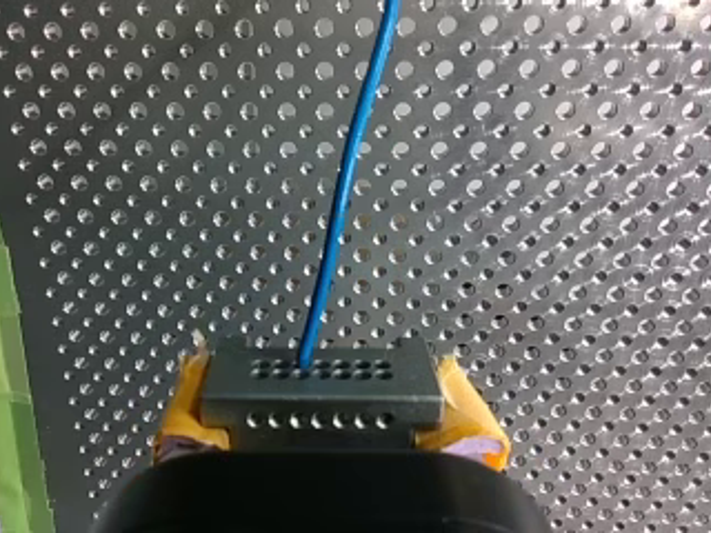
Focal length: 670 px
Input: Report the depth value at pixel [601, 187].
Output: approx. 35.9 centimetres
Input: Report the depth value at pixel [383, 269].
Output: approx. 38.4 centimetres
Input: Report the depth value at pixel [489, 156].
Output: approx. 35.5 centimetres
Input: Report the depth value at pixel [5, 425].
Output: approx. 44.4 centimetres
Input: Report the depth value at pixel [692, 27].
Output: approx. 32.6 centimetres
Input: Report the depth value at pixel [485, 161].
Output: approx. 35.6 centimetres
